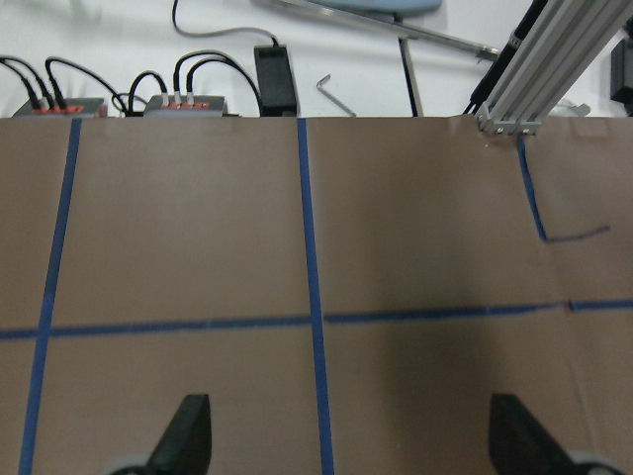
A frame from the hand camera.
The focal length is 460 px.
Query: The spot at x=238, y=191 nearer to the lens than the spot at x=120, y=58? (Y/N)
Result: Y
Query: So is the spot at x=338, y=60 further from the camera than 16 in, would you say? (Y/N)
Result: Y
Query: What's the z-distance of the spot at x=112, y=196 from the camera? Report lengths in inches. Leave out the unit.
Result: 18.0
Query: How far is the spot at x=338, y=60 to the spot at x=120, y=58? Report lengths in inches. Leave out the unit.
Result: 11.8
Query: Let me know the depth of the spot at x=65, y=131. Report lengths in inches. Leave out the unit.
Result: 18.9
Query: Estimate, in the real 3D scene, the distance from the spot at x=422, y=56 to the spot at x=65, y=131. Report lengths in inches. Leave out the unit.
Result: 19.1
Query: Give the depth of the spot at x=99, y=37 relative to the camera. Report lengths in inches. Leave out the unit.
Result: 24.8
